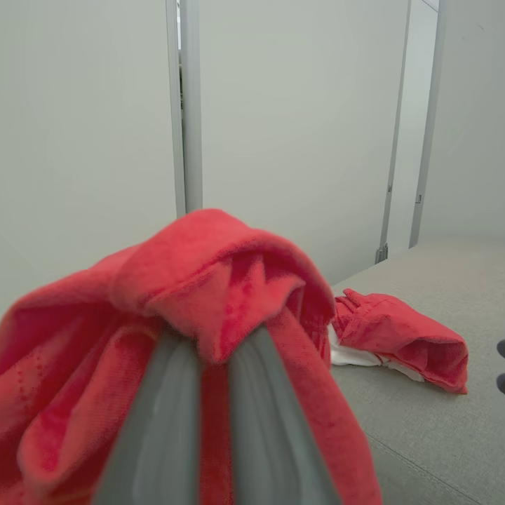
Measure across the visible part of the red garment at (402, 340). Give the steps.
Physical span ≈ 7.2 cm
Endpoints: (395, 360), (415, 311)
Apparent span = sqrt((415 - 395)^2 + (360 - 311)^2) = 53 px
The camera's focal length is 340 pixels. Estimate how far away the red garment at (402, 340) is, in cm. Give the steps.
Depth = focal length * physical span / apparent span = 340 * 7.2 / 53 = 46.2 cm
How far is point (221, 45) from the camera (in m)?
0.73
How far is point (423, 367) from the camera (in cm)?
44.8
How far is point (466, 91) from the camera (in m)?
1.08
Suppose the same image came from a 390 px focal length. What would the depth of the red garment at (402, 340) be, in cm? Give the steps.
Depth = focal length * physical span / apparent span = 390 * 7.2 / 53 = 53.0 cm
